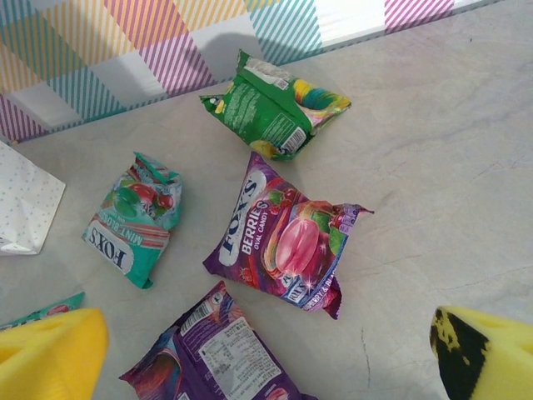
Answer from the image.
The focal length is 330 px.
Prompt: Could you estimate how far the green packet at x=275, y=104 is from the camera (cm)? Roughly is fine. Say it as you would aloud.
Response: Thirty-seven centimetres.

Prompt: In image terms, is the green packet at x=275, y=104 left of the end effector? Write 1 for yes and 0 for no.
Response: 0

